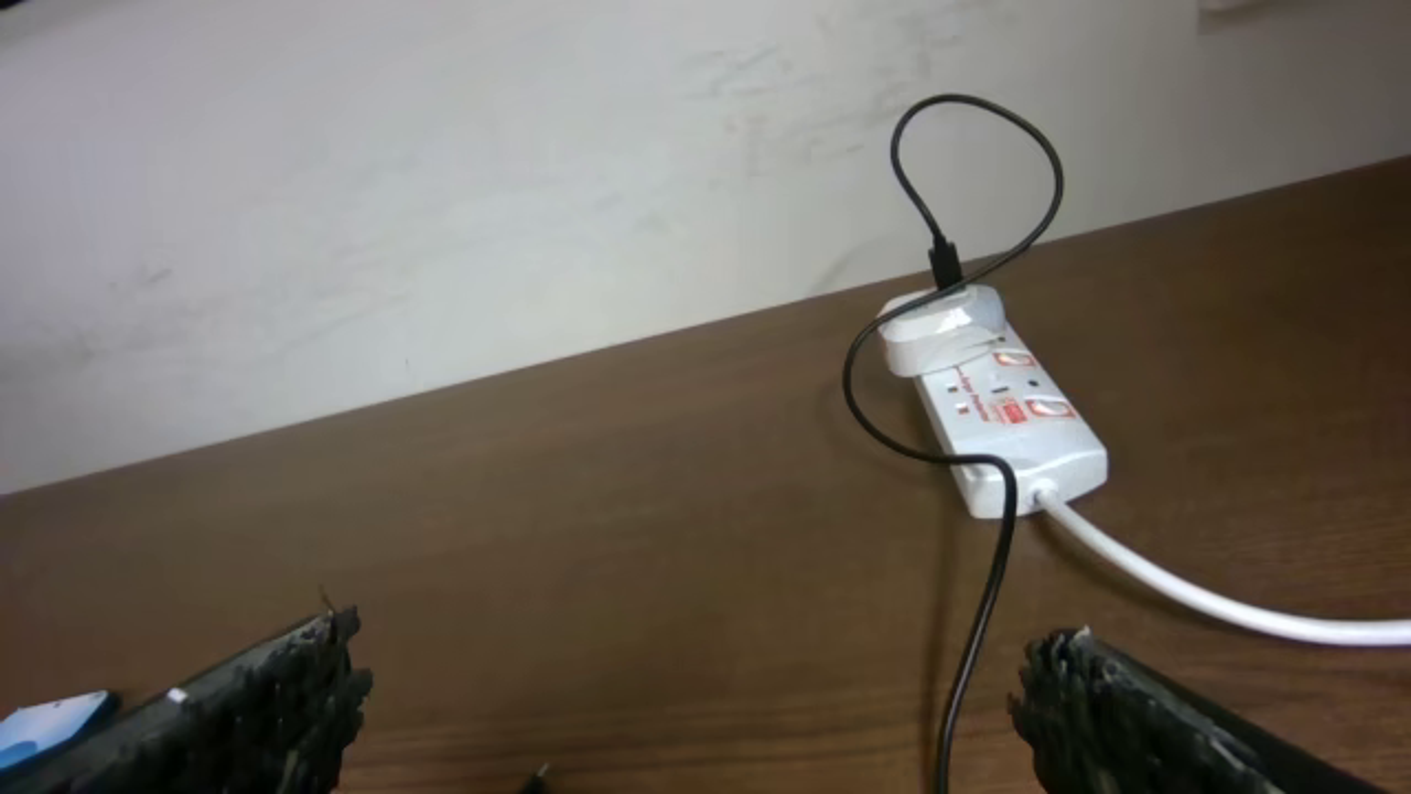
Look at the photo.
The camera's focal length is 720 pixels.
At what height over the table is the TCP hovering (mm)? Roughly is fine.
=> 173
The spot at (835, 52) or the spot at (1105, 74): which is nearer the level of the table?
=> spot at (1105, 74)
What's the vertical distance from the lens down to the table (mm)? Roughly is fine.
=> 246
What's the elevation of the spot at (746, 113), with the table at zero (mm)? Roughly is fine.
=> 161
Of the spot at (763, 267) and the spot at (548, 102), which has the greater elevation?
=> spot at (548, 102)
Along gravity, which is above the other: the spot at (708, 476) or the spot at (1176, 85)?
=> spot at (1176, 85)
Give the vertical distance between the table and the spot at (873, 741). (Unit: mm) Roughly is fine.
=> 0
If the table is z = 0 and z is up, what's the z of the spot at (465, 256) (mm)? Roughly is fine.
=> 114
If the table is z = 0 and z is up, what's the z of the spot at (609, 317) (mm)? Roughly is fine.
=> 28
